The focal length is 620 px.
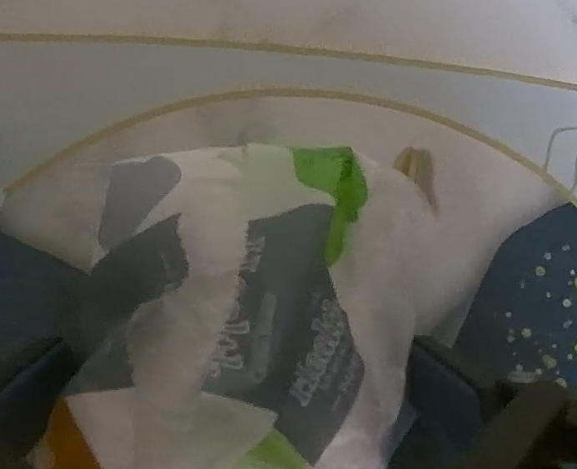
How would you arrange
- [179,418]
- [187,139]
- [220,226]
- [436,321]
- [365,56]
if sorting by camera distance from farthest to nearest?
[365,56] → [187,139] → [436,321] → [220,226] → [179,418]

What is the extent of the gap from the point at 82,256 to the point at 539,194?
0.147 m

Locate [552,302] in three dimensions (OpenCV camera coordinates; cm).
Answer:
(8.0, 2.1, 17.6)

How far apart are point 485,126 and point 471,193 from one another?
0.030 m

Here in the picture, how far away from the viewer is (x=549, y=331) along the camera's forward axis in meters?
0.172

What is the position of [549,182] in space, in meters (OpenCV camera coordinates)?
(0.089, -0.017, 0.197)

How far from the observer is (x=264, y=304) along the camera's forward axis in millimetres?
108

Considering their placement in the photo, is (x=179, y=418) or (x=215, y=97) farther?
(x=215, y=97)

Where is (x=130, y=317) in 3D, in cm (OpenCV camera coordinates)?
(-2.9, 1.6, 11.2)

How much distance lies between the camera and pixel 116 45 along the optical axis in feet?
0.724

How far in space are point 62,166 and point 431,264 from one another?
0.398ft

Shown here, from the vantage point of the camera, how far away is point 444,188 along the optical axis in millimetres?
194

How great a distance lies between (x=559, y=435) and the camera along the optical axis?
0.080m

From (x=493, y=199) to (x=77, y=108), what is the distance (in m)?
0.144

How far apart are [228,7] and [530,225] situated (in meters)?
0.140

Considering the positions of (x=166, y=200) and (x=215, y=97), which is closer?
(x=166, y=200)

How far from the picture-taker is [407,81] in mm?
216

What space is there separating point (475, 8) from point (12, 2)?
197mm

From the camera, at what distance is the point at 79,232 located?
0.182 meters

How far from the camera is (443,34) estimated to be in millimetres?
229

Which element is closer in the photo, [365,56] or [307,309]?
[307,309]

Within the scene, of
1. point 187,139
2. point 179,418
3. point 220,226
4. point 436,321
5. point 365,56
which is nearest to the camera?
point 179,418

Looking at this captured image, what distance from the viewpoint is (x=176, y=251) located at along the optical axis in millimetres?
118
